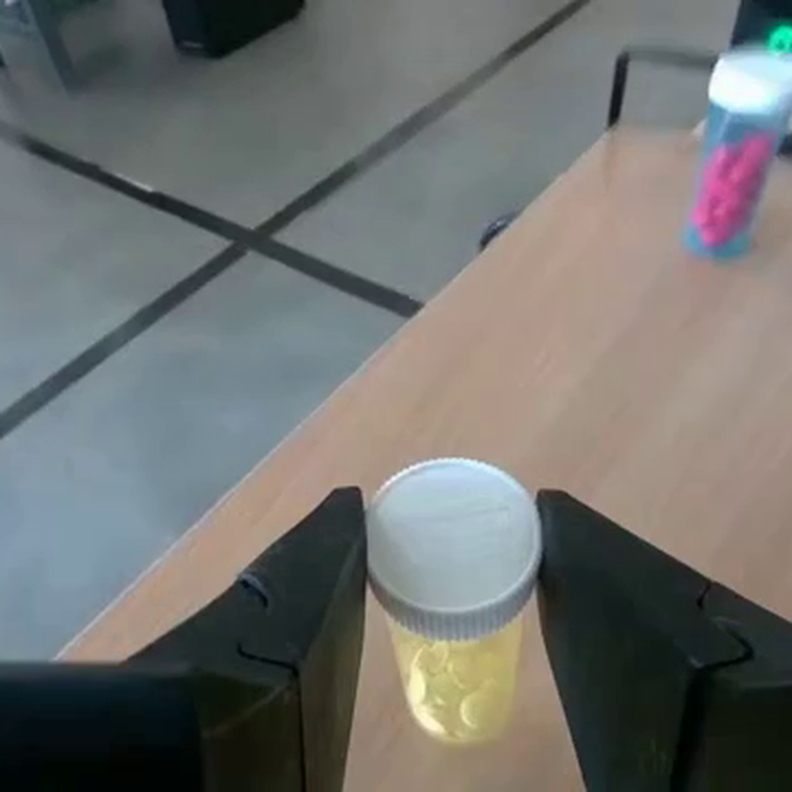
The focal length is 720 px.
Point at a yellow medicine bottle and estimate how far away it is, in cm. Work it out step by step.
Pixel: (452, 513)
Edges: (379, 601), (526, 601)
Span in the image = 526 - 379 = 147 px
Real span ~ 2.0 cm
Depth = focal length * real span / span in the image = 720 * 2.0 / 147 = 9.8 cm
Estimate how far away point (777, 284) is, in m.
0.231
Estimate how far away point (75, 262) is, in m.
2.044
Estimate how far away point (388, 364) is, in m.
0.224
